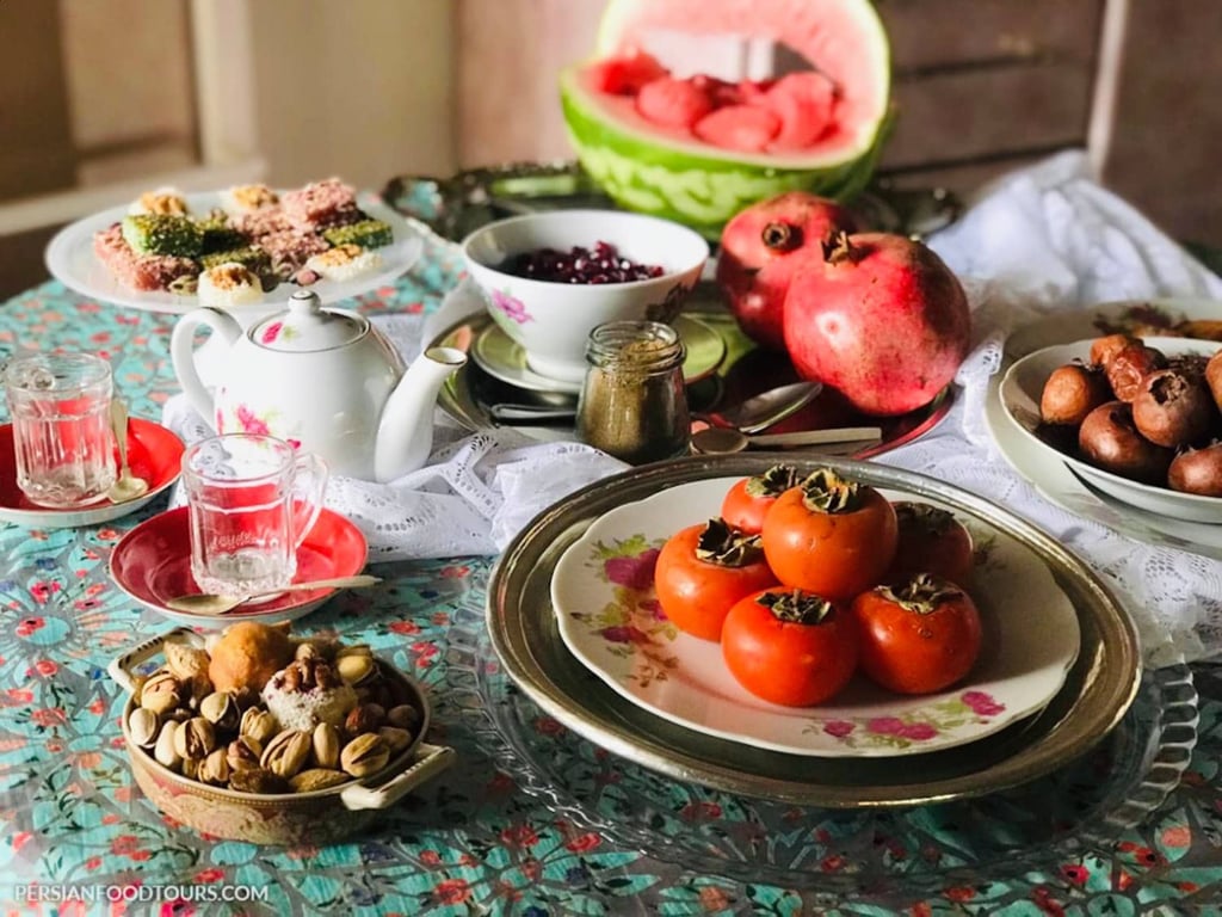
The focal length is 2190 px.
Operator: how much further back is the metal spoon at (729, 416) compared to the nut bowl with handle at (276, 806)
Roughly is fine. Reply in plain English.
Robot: The metal spoon at (729, 416) sits 449 mm further back.
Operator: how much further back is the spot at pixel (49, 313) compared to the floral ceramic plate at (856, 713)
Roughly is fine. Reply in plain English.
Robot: The spot at pixel (49, 313) sits 605 mm further back.
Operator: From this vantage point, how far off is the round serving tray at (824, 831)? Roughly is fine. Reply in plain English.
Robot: 1028 mm.
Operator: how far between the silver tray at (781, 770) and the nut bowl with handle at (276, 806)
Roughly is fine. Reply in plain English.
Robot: Best guess: 234 mm.
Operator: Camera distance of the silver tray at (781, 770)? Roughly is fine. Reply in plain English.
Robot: Looks like 1025 mm.
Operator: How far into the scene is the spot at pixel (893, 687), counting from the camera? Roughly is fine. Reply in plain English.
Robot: It's about 1059 mm away.
